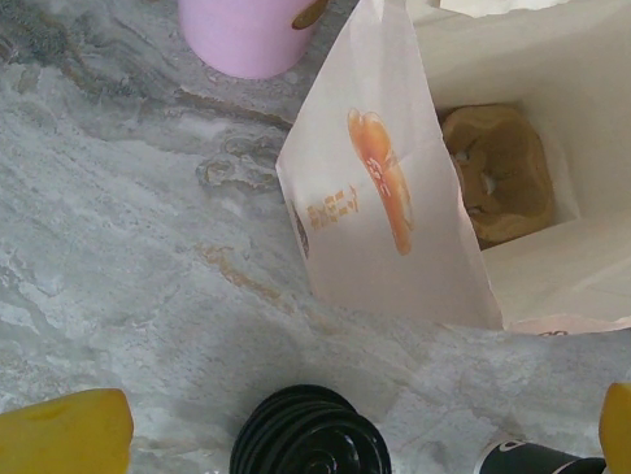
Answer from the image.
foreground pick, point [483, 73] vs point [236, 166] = point [483, 73]
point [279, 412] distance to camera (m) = 0.322
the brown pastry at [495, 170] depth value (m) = 0.398
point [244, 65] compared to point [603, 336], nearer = point [244, 65]
